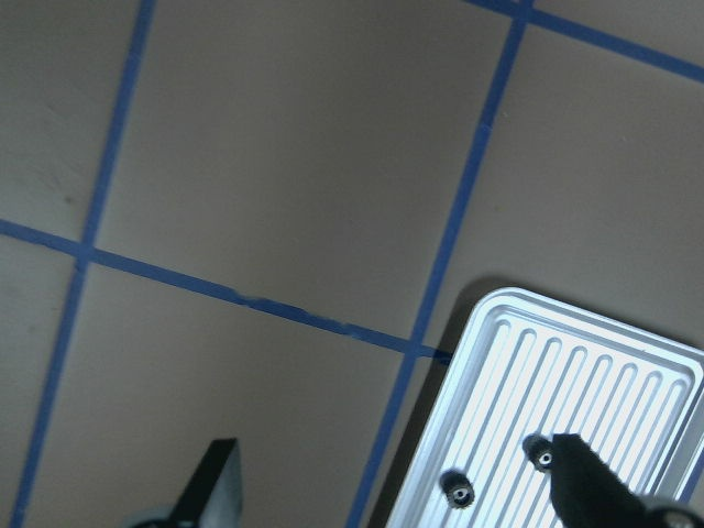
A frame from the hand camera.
What's the distance from the claw tips to the blue tape seen at x=81, y=250?
0.288 m
What's the distance from the claw tips to the metal tray seen at x=541, y=365?
0.248 m
